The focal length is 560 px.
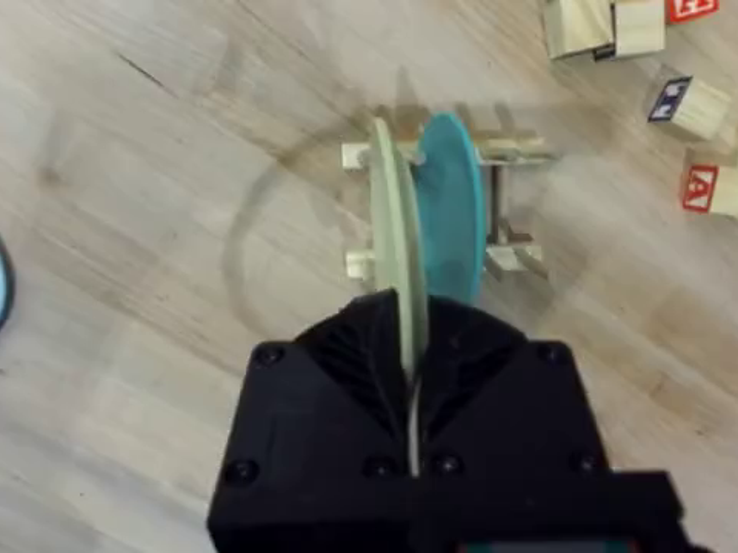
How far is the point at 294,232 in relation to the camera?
0.364 metres

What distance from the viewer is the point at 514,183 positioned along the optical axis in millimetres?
363

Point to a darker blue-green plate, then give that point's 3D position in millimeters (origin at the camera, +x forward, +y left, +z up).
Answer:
[449, 191], at (280, -41, 43)

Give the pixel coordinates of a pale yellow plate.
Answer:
[392,231]

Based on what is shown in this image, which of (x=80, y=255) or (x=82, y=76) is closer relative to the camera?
(x=82, y=76)

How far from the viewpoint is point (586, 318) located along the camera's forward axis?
38.7 cm

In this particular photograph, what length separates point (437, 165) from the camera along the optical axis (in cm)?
29.5

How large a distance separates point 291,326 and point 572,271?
0.639 ft

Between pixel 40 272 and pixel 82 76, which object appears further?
pixel 40 272

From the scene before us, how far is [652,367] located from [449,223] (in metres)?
0.224

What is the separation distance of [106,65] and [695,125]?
0.353m

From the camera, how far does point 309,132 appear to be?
1.150 ft

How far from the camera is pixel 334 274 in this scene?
37.2 cm

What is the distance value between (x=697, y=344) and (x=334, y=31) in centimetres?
33.1

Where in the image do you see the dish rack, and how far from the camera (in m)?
[500,254], 0.359 m

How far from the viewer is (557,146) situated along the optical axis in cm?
35.9

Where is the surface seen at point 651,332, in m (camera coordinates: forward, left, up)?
(0.392, -0.202, -0.040)

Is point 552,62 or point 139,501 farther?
point 139,501

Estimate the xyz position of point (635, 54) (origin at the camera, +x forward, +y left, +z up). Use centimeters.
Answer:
(32.1, -15.8, 13.2)

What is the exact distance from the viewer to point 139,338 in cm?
37.6
